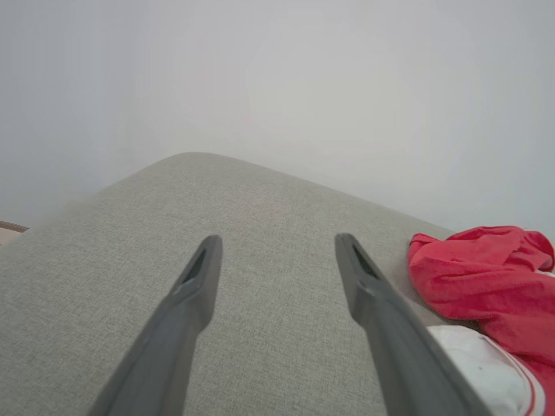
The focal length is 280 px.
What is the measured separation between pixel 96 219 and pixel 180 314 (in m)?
0.302

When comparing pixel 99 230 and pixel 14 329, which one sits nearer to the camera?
pixel 14 329

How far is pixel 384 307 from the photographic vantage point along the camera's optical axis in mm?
70

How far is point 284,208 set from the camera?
0.402m

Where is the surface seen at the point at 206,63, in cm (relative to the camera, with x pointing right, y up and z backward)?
(-15.5, 31.6, -61.2)

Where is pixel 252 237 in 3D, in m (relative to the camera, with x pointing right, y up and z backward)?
(-0.029, -0.035, -0.333)

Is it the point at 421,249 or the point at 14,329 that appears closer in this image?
the point at 14,329

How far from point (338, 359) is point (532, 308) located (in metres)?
0.172

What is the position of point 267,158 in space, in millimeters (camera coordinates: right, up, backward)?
(-23, 121, -687)

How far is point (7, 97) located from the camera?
0.539m

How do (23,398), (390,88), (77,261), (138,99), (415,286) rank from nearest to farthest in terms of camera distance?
1. (23,398)
2. (77,261)
3. (415,286)
4. (390,88)
5. (138,99)

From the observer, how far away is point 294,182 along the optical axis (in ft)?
1.588

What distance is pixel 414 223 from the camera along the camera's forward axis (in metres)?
0.447

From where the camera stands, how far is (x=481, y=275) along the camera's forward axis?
0.853 feet

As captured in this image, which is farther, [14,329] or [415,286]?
[415,286]

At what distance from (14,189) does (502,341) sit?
900 mm

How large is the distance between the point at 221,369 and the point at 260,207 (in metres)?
0.216

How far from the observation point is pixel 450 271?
271 mm

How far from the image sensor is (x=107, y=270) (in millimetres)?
260

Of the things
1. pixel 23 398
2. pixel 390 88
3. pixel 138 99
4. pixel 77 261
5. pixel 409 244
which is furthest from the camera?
pixel 138 99

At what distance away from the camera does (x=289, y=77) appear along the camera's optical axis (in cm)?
59.0

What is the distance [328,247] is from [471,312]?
154 millimetres

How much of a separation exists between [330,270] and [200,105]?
524 millimetres
